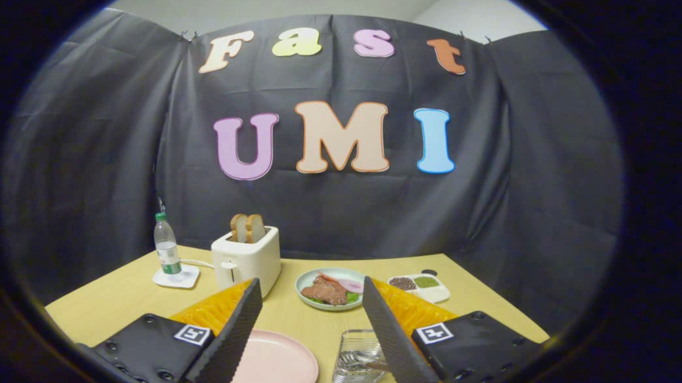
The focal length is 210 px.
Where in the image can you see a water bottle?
(166, 246)

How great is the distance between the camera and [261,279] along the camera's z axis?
432mm

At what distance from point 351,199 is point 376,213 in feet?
0.39

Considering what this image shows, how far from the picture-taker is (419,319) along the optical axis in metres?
0.09

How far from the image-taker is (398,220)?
0.81m

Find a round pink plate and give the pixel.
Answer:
(273, 368)

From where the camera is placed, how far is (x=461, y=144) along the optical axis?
30.99 inches

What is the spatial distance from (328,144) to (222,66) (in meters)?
0.73

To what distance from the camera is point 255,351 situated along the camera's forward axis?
0.25 m

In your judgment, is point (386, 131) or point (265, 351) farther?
point (386, 131)

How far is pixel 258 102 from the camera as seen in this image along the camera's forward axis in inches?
30.21

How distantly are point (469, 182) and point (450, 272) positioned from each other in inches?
16.71

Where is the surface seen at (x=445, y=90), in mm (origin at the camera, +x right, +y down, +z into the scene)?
(482, -516, 772)

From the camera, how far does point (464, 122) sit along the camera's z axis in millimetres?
780

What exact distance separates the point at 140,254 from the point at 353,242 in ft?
3.41

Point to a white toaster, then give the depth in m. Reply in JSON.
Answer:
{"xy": [245, 259], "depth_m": 0.406}

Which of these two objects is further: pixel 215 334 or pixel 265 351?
pixel 265 351

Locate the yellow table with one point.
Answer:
[118,299]

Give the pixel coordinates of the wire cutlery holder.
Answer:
(356,357)

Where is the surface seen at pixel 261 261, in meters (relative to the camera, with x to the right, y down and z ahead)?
(-0.181, 0.188, 0.447)

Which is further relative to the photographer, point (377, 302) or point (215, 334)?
point (377, 302)

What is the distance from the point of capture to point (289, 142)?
784 mm
